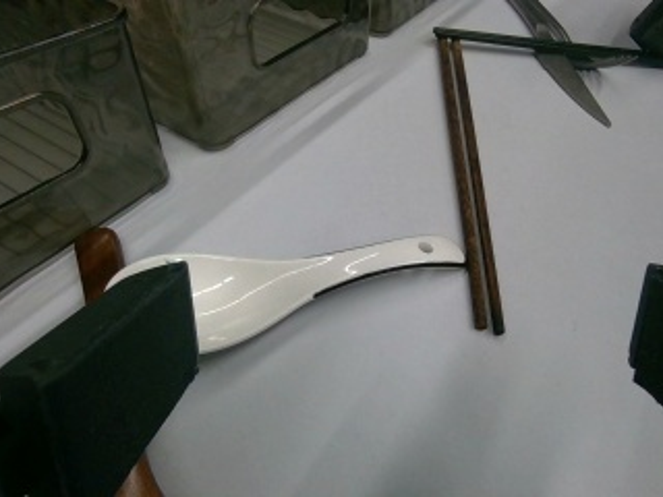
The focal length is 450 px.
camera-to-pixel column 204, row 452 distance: 0.14m.
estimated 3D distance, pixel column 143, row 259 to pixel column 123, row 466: 0.11m.
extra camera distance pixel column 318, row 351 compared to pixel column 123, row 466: 0.10m.
